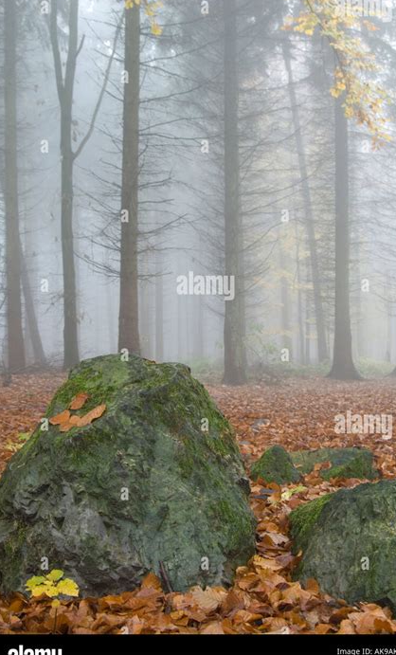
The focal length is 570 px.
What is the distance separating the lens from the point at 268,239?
1132 inches

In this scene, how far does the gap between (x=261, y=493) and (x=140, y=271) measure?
1053 inches

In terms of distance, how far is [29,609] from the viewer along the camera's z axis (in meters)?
3.16

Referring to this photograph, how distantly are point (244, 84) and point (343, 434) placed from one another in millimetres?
17164

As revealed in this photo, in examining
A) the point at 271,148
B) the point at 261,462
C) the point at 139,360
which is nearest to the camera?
the point at 139,360

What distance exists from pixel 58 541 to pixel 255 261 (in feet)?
78.6

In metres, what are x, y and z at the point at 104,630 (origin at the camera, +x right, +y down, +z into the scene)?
(-0.46, 1.51, 2.91)

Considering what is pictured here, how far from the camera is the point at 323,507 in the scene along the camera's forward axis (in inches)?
148

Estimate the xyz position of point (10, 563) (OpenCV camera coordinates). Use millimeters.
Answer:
(-1112, 1401, 3471)

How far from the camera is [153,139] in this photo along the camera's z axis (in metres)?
23.2

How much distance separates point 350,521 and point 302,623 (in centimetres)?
73

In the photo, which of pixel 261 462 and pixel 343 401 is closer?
pixel 261 462

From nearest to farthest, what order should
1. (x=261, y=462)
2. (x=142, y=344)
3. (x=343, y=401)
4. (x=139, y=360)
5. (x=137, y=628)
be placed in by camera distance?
(x=137, y=628) → (x=139, y=360) → (x=261, y=462) → (x=343, y=401) → (x=142, y=344)

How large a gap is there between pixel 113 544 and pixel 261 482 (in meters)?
2.27

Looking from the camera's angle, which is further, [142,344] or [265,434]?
[142,344]

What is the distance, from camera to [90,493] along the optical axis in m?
3.50

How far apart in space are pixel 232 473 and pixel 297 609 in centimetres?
113

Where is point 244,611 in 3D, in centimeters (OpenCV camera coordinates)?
(24, 148, 302)

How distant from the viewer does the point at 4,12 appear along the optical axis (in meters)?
16.9

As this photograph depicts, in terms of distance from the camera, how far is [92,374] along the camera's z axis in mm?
4182

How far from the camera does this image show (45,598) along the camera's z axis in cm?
326

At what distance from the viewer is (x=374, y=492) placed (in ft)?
11.7

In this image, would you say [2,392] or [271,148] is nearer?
[2,392]
